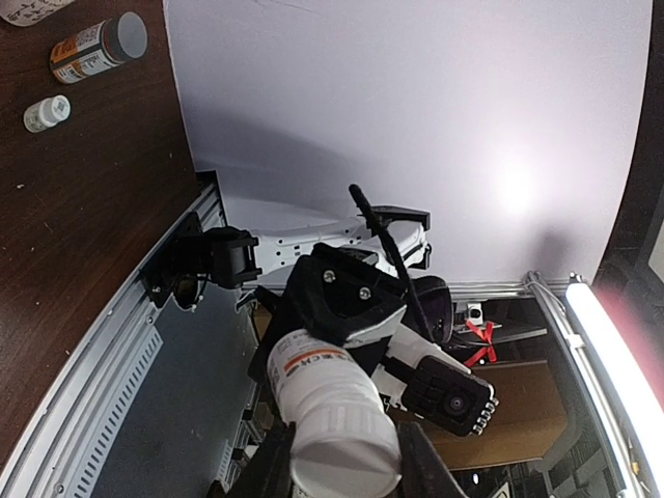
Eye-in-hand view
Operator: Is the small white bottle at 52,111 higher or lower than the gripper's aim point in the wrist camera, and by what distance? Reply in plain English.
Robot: A correction of 4.7 inches up.
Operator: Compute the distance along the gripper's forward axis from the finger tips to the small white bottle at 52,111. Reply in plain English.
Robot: That'd be 7.7 inches.
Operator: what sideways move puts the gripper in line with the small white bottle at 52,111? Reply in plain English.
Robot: 10.7 inches left.
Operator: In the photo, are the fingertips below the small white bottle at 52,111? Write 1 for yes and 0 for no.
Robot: 1.
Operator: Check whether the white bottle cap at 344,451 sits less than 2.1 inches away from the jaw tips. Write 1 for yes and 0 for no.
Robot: 1
